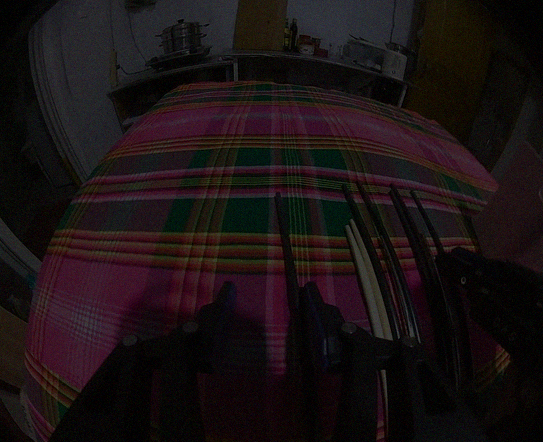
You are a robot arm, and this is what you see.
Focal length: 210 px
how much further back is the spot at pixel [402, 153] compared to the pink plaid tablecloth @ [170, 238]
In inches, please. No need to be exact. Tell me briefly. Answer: It's 3 inches deeper.
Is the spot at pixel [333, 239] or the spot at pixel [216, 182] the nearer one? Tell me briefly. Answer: The spot at pixel [333, 239] is closest.
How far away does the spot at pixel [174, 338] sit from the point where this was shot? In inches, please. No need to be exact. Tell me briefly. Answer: 3 inches, roughly.
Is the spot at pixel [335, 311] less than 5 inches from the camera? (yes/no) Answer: yes
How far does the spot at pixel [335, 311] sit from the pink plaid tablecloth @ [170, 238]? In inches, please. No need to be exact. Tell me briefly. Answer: Around 5 inches.
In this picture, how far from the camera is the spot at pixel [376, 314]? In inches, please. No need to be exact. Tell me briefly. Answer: About 4 inches from the camera.
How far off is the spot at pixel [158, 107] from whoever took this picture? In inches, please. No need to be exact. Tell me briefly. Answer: I'd say 12 inches.
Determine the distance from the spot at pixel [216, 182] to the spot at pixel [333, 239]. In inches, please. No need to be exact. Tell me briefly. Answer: I'd say 4 inches.
